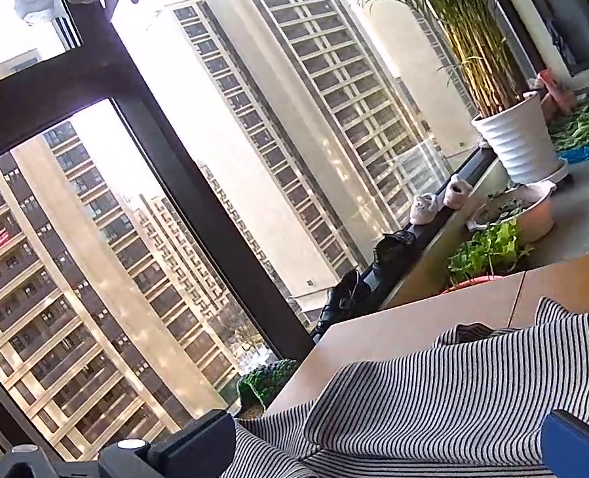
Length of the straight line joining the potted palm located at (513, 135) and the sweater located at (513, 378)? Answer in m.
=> around 1.876m
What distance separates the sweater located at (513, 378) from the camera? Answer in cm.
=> around 28.8cm
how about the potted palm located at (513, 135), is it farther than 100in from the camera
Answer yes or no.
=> no
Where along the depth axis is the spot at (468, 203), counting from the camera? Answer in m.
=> around 1.902m
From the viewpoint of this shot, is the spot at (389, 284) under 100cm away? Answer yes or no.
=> no
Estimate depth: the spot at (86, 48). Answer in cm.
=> around 108.3cm
